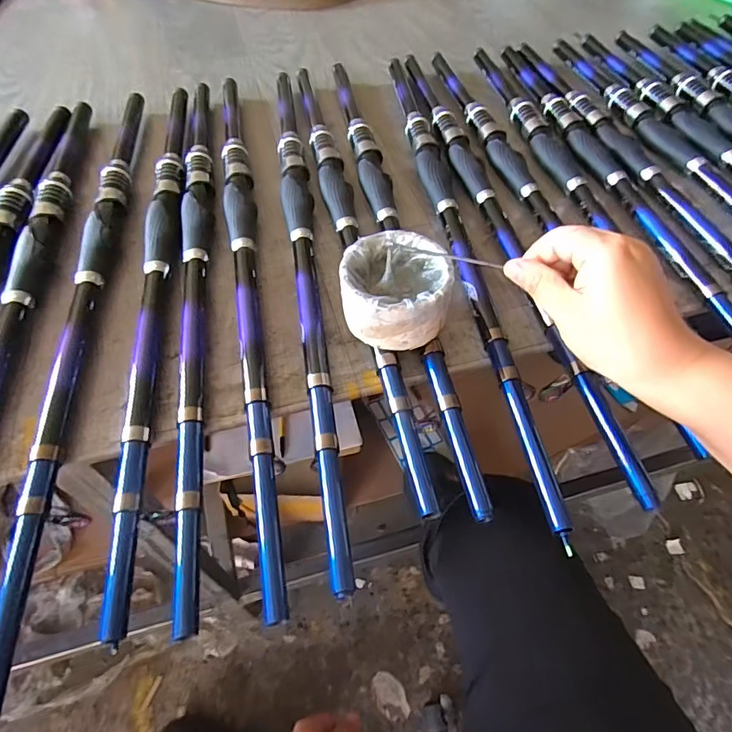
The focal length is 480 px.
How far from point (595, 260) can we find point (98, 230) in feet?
1.391

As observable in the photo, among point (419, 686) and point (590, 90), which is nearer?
point (590, 90)

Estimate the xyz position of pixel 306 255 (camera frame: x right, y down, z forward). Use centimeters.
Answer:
(-5.5, -10.1, 44.1)

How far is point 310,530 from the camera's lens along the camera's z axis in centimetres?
101.5

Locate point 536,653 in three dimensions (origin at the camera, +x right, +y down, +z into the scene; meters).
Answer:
(0.150, 0.254, 0.425)

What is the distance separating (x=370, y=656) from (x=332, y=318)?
80.3 cm

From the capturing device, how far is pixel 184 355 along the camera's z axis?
1.222ft

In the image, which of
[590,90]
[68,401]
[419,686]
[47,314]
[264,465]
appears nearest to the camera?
[264,465]

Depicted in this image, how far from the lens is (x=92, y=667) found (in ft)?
3.040

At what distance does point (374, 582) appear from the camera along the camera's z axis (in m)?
0.997

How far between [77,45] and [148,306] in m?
0.650

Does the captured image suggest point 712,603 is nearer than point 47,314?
No

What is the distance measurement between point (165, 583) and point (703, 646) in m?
1.083

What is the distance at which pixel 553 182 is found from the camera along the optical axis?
1.696 feet

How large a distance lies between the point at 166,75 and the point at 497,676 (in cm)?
84.1

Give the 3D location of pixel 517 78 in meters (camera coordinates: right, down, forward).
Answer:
(0.206, -0.389, 0.652)

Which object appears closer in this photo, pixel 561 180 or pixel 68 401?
pixel 68 401

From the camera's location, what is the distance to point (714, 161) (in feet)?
1.739

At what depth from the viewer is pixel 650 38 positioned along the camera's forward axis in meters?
0.739

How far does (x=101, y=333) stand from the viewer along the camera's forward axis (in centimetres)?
40.9

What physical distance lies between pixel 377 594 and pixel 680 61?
40.86 inches

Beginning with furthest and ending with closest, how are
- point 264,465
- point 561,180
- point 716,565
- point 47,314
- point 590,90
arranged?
point 716,565, point 590,90, point 561,180, point 47,314, point 264,465

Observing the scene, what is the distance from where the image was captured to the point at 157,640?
3.127ft
